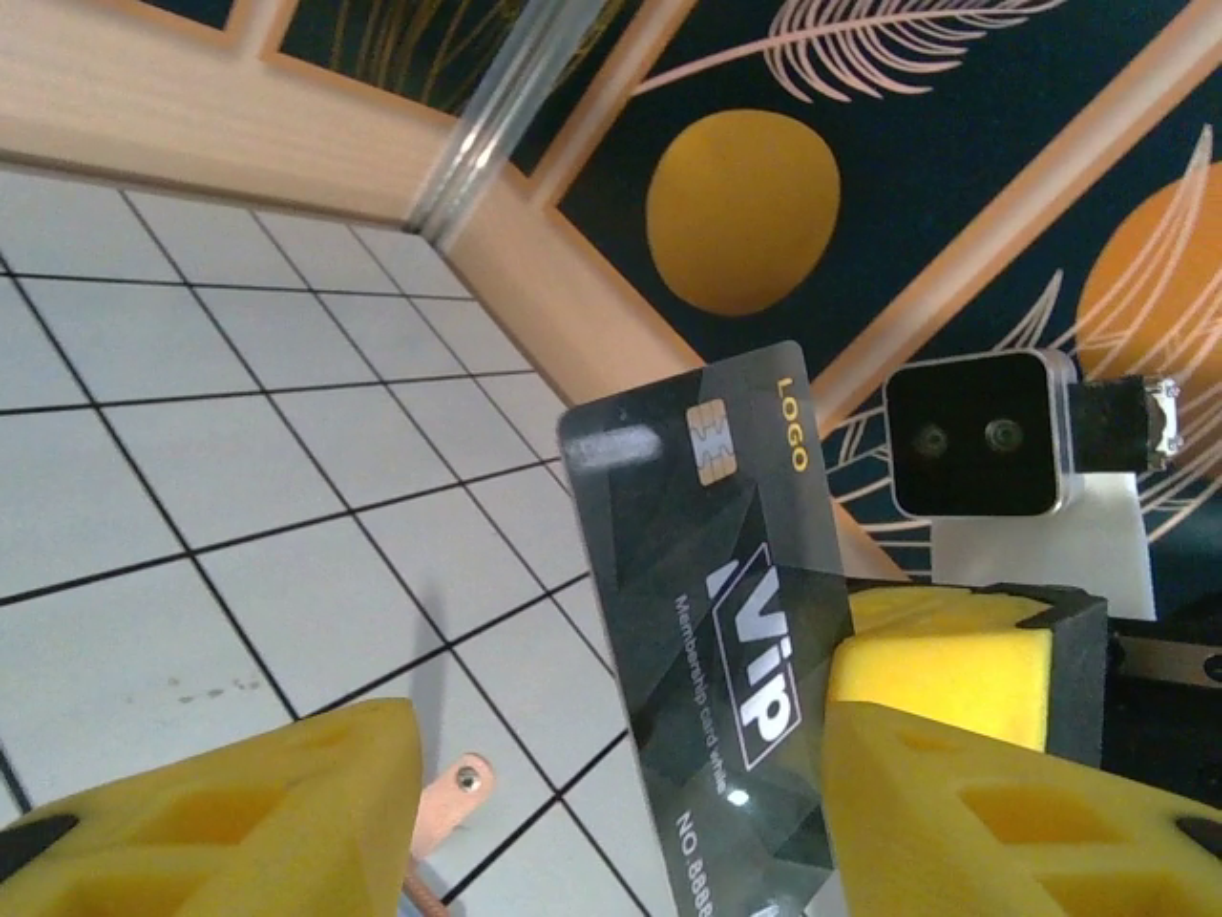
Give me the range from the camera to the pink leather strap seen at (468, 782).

approximately 14.6in

